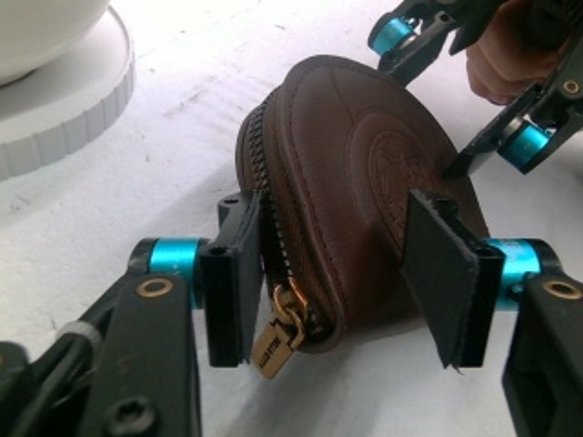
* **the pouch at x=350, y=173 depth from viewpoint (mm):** 109
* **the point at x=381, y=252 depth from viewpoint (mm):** 104
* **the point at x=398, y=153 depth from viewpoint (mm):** 133
